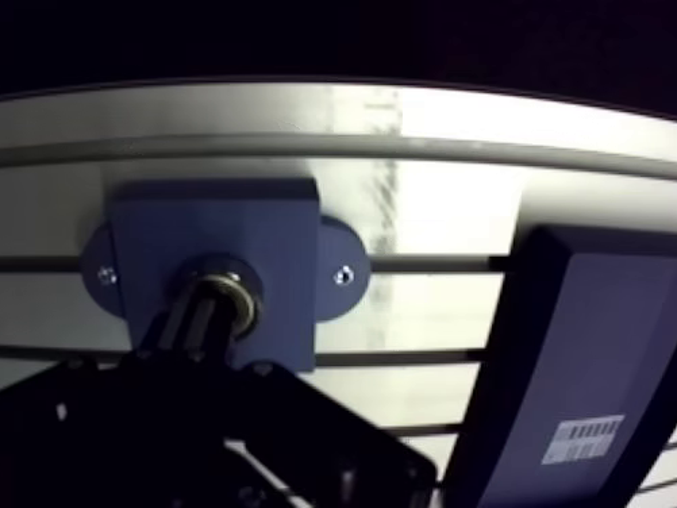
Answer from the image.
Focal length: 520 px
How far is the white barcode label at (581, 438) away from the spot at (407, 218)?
~187 mm
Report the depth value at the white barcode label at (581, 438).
~276 mm
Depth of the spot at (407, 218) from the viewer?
~209 mm
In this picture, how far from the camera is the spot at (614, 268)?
~226 mm
